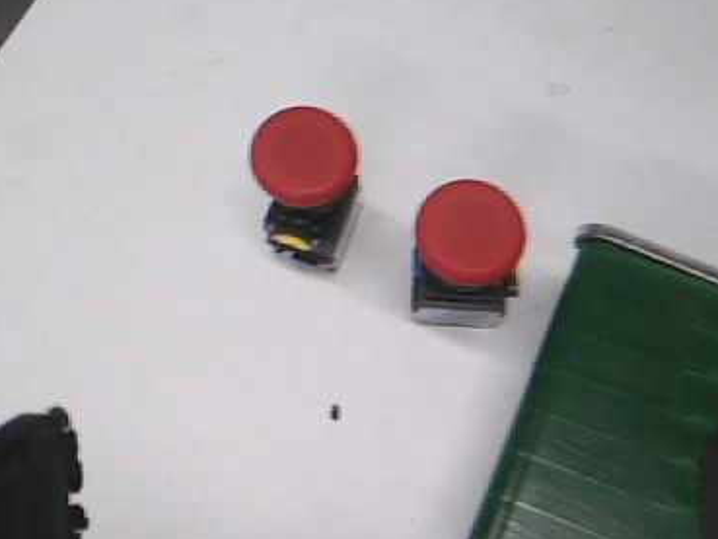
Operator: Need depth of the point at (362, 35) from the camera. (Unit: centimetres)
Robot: Around 42.9 cm
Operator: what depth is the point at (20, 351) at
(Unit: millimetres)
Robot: Around 385 mm
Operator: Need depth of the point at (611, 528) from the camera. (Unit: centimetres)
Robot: Around 29.0 cm
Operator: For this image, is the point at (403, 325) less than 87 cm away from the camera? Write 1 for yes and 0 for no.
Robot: 1
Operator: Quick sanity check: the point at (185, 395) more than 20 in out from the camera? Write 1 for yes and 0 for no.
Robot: 0
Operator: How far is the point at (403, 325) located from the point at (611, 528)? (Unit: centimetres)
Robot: Around 12.4 cm
